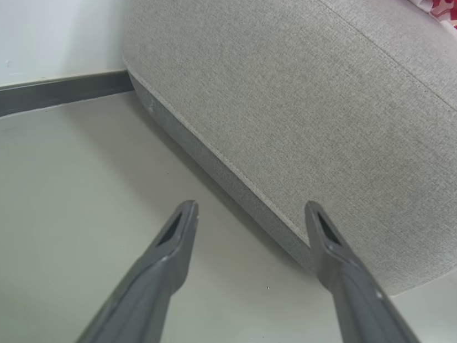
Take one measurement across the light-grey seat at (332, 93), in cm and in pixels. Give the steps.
Physical size ≈ 32.8 cm
Opposite edges: (232, 195), (417, 8)
Size in the image = √((417 − 232)² + (195 − 8)²) = 263 px
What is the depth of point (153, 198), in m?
0.427
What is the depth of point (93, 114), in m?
0.463
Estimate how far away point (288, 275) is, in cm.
46.6
